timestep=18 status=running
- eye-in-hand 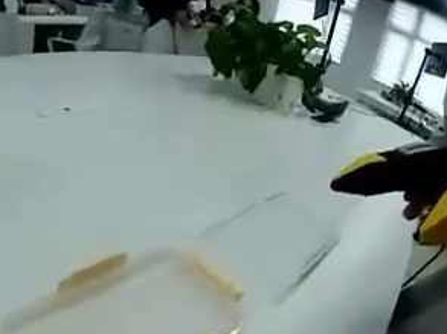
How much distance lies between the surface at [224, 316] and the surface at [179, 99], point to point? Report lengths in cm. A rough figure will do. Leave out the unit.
60
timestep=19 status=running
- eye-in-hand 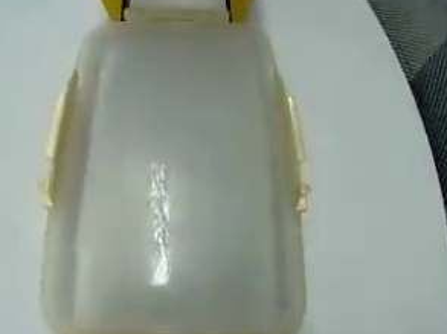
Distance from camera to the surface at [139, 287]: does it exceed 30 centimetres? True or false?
False
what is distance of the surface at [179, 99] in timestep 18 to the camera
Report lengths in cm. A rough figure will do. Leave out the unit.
76
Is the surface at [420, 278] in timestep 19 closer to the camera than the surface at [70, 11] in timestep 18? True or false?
True
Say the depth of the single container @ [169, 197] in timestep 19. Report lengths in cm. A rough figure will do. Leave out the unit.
15
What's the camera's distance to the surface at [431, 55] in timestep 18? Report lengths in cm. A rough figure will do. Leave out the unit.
256
